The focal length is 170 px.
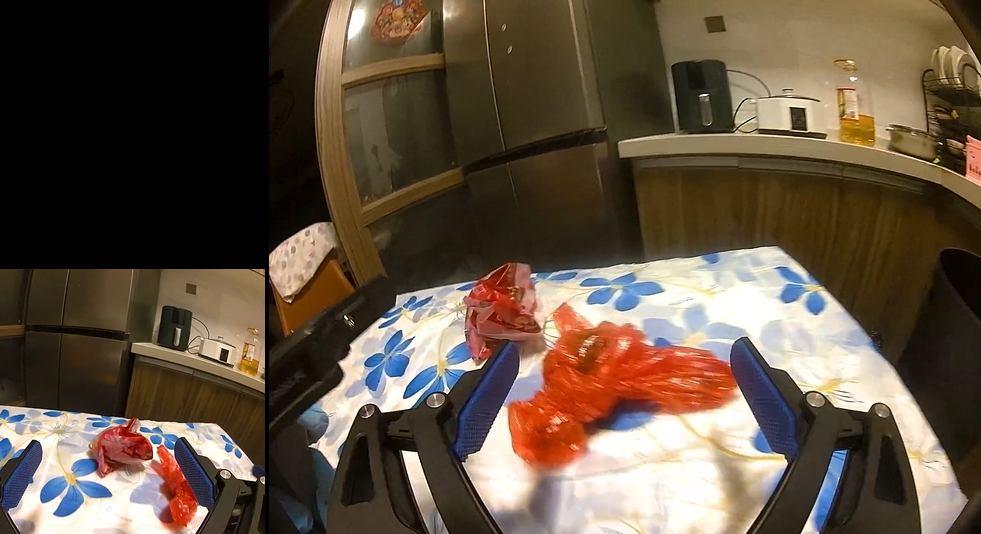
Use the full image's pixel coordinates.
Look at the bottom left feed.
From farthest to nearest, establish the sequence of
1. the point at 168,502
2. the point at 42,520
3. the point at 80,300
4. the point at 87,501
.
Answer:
the point at 80,300
the point at 168,502
the point at 87,501
the point at 42,520

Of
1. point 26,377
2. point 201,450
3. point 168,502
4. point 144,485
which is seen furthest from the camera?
point 26,377

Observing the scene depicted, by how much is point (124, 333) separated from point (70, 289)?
15.13 inches

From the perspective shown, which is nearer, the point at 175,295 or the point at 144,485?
the point at 144,485

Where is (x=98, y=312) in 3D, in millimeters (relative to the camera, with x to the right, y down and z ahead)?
(-146, -414, 670)

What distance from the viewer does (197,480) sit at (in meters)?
0.080

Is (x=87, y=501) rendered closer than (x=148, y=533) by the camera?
No

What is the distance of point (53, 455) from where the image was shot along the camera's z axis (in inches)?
9.14

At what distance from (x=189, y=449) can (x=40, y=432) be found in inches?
10.87

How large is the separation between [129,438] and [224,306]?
54.70 inches

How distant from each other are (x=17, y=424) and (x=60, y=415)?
10.7 centimetres

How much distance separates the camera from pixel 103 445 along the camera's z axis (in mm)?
230

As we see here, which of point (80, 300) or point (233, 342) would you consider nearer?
point (80, 300)

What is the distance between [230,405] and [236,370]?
23.8cm

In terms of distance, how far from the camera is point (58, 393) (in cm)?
90.3

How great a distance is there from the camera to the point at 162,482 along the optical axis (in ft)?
0.763

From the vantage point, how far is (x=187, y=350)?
45.38 inches

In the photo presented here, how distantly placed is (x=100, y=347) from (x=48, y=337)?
1.130 ft

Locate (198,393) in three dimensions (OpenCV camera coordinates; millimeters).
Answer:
(345, -42, 803)

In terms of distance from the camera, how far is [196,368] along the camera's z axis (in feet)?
2.514

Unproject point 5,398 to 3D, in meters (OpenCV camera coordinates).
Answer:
(-0.924, -0.014, 0.930)

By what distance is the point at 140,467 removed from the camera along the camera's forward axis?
25.3 cm

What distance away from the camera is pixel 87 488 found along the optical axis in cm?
19.5
